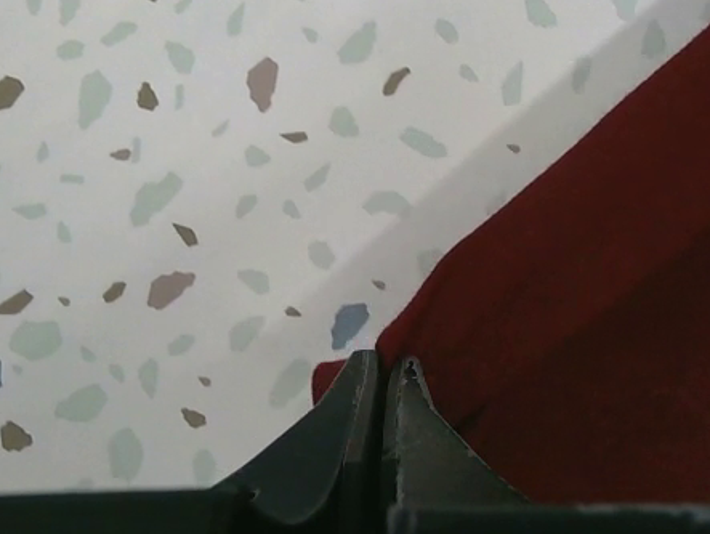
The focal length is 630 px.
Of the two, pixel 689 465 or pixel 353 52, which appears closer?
pixel 689 465

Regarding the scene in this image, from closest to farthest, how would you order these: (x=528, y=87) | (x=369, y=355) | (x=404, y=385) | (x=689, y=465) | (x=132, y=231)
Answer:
(x=404, y=385)
(x=369, y=355)
(x=689, y=465)
(x=528, y=87)
(x=132, y=231)

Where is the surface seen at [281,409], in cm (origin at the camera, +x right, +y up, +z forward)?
(-2.7, -5.3, 23.6)

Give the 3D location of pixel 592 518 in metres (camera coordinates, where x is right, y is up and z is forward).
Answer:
(0.013, -0.013, 0.032)

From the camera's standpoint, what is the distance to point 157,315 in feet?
0.82

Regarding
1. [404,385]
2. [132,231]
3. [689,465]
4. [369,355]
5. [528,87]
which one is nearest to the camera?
[404,385]

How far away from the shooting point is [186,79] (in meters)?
0.26

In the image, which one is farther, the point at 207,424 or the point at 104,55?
the point at 104,55

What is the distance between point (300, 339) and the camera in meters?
0.24

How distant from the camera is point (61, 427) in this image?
0.826 ft

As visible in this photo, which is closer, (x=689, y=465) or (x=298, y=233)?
(x=689, y=465)

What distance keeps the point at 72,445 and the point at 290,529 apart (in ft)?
0.77

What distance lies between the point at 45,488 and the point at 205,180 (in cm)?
13.2

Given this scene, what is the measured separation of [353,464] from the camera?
0.09m

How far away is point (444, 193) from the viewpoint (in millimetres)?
234

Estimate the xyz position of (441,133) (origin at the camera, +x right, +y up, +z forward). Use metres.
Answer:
(0.033, 0.051, 0.238)

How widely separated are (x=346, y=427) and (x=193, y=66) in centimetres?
20.6

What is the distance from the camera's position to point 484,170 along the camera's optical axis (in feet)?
0.76

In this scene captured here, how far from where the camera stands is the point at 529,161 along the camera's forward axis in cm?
23.0

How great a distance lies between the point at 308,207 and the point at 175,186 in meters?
0.06

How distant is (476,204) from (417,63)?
6.1 cm

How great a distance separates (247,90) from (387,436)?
0.19m

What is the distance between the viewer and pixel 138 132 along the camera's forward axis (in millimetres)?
263
